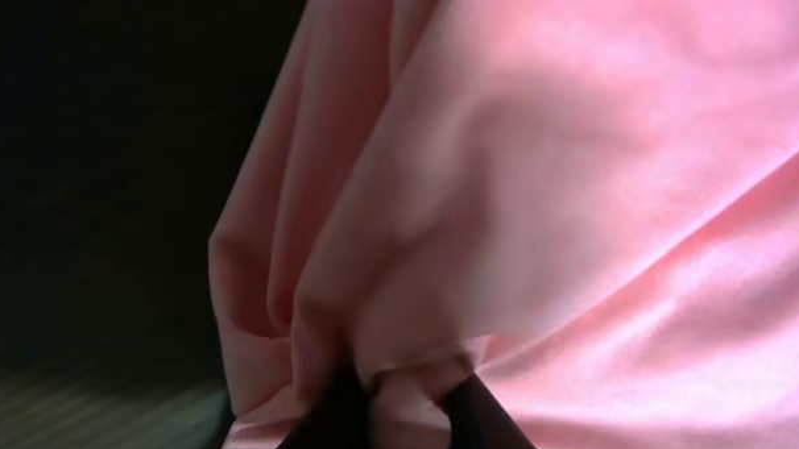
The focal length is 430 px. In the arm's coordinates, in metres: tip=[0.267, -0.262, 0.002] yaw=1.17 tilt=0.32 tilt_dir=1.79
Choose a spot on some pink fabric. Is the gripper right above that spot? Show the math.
Pink fabric: at (520, 212)
Going straight down, the gripper lands at: (394, 389)
Error right in the image ≈ 0.023 m
Error up in the image ≈ 0.040 m
Image right, in the arm's axes = (cos(yaw), sin(yaw)) = (cos(1.17), sin(1.17)) = (0.390, 0.921)
Image up, in the arm's axes = (-sin(yaw), cos(yaw)) = (-0.921, 0.390)
Move = error right × image right + error up × image up = 0.023 × (0.390, 0.921) + 0.040 × (-0.921, 0.390) = (-0.028, 0.037) m
New position = tip + move = (0.267, -0.262) + (-0.028, 0.037) = (0.239, -0.225) m
Length of the move = √((-0.028)² + 0.037²) = 0.046 m
Lined up (within 0.02 m)? 0.046 ≥ 0.02, so no
